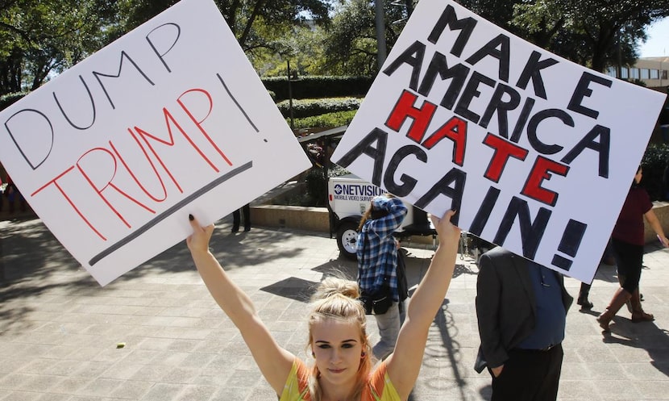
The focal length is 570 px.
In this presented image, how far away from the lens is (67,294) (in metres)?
8.12

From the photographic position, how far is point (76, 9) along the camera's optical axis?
1755 centimetres

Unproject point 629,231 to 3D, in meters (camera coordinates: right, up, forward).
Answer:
(2.91, -0.30, 5.59)

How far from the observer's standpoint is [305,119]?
26.5 meters

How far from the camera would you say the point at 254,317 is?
2.06 m

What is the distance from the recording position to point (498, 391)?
130 inches

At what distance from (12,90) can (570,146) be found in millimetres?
41101

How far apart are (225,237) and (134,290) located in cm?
332

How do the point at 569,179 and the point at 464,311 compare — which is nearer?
the point at 569,179

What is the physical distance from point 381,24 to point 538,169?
279 inches

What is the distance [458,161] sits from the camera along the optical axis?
2.24m

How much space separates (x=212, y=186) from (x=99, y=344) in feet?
15.5

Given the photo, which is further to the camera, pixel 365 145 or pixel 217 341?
pixel 217 341

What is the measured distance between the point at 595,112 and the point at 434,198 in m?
0.70

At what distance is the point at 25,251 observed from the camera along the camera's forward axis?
36.5 feet

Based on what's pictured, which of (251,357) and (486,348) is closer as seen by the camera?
(486,348)

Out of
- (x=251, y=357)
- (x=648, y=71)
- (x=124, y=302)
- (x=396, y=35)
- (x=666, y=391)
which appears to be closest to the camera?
(x=666, y=391)

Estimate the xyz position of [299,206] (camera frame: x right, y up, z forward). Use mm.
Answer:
(-763, -140, 12328)

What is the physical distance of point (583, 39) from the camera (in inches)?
1061

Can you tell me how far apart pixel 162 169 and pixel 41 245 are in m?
10.7

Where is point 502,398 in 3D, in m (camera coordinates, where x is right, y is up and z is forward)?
(0.97, -1.14, 3.27)

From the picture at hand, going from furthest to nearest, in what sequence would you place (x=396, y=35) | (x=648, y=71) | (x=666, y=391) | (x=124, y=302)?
1. (x=648, y=71)
2. (x=396, y=35)
3. (x=124, y=302)
4. (x=666, y=391)

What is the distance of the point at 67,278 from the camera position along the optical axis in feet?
29.4
